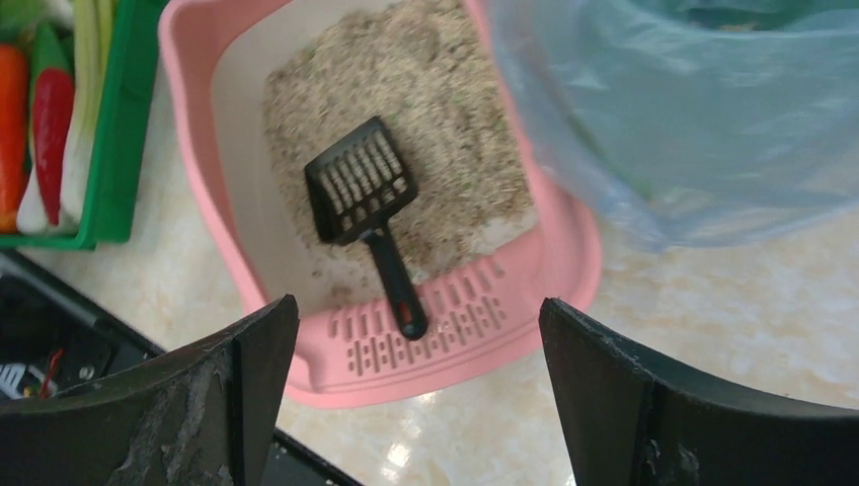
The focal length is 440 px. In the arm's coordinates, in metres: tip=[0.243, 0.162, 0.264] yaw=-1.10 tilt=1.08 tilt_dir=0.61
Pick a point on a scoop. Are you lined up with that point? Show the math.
Scoop: pixel (360, 187)
Where the gripper would land if it went straight down: (477, 320)
Error right in the image: about -0.123 m
Error up in the image: about 0.130 m
Image right, in the arm's axes = (cos(yaw), sin(yaw)) = (cos(-1.10), sin(-1.10)) = (0.454, -0.891)
Image up, in the arm's axes = (-sin(yaw), cos(yaw)) = (0.891, 0.454)
Move = error right * image right + error up * image up = -0.123 * (0.454, -0.891) + 0.130 * (0.891, 0.454) = (0.060, 0.169) m
New position = tip + move = (0.243, 0.162) + (0.060, 0.169) = (0.303, 0.331) m
Length of the move = sqrt(0.060^2 + 0.169^2) = 0.179 m
Lined up (within 0.02 m)? 0.179 >= 0.02, so no
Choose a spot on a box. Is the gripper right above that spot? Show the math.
Box: pixel (203, 172)
Where the gripper would land if it went straight down: (477, 320)
Error right in the image: about -0.194 m
Error up in the image: about 0.104 m
Image right, in the arm's axes = (cos(yaw), sin(yaw)) = (cos(-1.10), sin(-1.10)) = (0.454, -0.891)
Image up, in the arm's axes = (-sin(yaw), cos(yaw)) = (0.891, 0.454)
Move = error right * image right + error up * image up = -0.194 * (0.454, -0.891) + 0.104 * (0.891, 0.454) = (0.005, 0.220) m
New position = tip + move = (0.243, 0.162) + (0.005, 0.220) = (0.248, 0.382) m
Length of the move = sqrt(0.005^2 + 0.220^2) = 0.220 m
Lined up (within 0.02 m)? 0.220 >= 0.02, so no
